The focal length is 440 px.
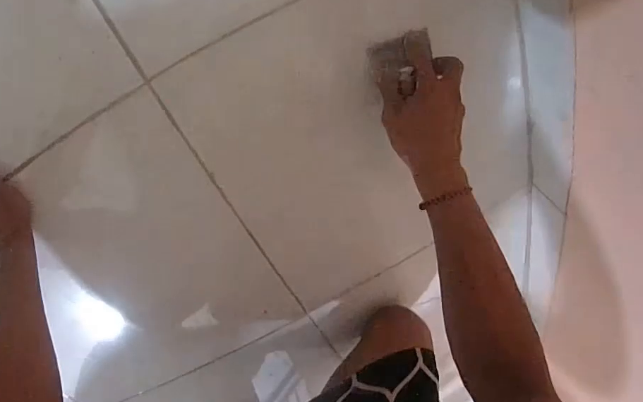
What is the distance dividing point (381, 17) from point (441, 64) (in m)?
0.07

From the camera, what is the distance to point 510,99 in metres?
0.53

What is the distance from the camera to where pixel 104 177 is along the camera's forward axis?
1.877 ft

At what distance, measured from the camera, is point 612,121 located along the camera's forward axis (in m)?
0.39

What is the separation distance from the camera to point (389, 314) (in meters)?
0.67

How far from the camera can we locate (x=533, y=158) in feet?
1.97

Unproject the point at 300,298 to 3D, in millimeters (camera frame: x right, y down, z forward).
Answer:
(-28, 136, 600)

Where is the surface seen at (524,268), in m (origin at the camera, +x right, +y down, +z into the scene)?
(0.412, 0.135, 0.805)

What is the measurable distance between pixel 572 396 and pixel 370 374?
590mm

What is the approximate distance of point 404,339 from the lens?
607mm

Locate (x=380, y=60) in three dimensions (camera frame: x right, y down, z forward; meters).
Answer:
(0.060, -0.138, 0.412)

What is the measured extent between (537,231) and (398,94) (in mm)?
452

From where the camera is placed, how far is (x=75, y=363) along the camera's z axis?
0.56 m

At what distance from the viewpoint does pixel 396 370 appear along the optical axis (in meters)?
0.56

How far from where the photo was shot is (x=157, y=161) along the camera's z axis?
565 millimetres
